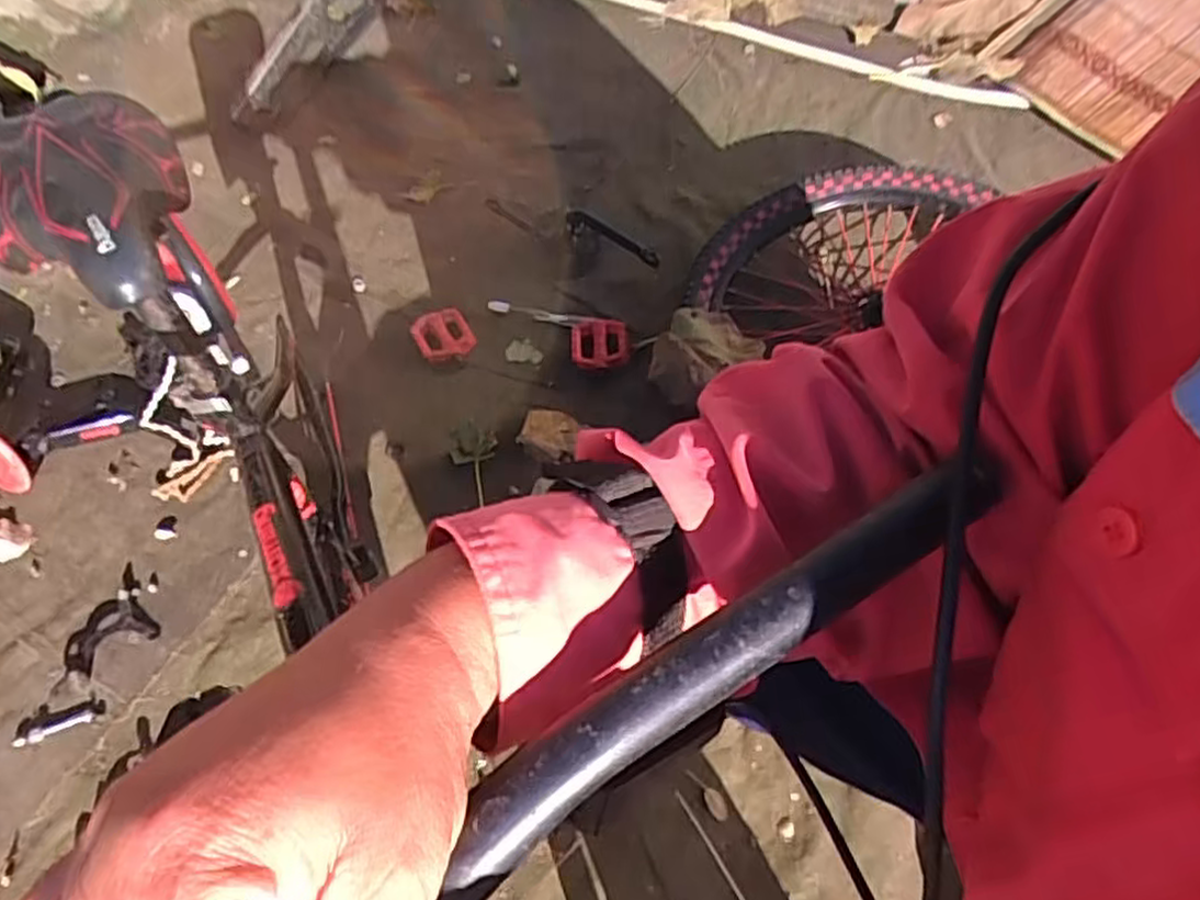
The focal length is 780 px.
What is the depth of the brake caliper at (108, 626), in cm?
89.9
